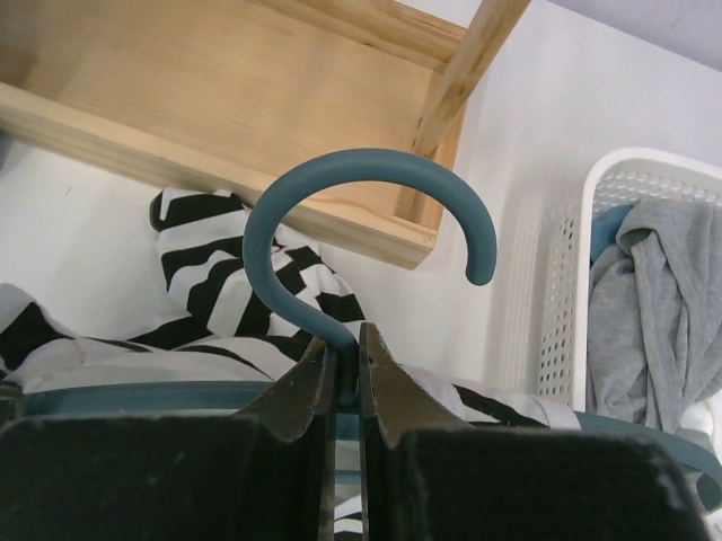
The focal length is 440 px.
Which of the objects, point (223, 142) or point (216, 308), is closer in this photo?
point (216, 308)

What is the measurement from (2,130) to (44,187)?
54mm

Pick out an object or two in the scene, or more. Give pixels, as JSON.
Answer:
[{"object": "thin slate-blue plastic hanger", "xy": [372, 161]}]

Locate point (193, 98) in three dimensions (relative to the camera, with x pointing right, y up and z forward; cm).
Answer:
(-14.9, 15.6, 39.1)

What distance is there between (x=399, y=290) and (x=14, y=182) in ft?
1.043

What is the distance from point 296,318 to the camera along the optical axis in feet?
0.377

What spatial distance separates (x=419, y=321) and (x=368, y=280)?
0.055m

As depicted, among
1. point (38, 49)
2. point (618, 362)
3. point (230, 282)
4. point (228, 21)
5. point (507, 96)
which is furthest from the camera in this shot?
point (507, 96)

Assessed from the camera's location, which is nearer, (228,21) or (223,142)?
(223,142)

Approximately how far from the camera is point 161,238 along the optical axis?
0.308m

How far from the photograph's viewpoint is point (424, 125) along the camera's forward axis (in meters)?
0.361

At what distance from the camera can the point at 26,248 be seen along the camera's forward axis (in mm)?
327

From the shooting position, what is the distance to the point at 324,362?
0.108 metres

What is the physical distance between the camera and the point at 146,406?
0.473 feet

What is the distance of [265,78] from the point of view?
1.354 ft

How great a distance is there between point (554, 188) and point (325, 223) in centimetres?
25.2

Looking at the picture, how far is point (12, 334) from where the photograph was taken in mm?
142

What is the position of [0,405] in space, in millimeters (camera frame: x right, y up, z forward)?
(-102, -37, 124)
